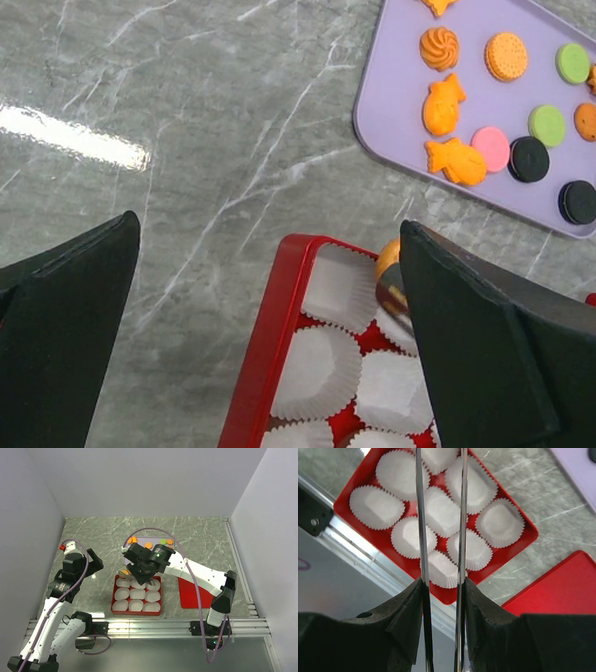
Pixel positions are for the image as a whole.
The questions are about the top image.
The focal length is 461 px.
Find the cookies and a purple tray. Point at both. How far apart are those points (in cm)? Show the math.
Cookies: at (443, 109), depth ≈ 41.3 cm
Purple tray: at (487, 7), depth ≈ 46.4 cm
Gap in the image plane ≈ 12.9 cm
Depth gap = 46.4 - 41.3 = 5.1 cm
Straight-line distance = √(gap in the image plane² + depth gap²) = √(12.9² + 5.1²) = 13.9 cm
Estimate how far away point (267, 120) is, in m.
0.370
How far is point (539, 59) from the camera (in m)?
0.482
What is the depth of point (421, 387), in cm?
37.2
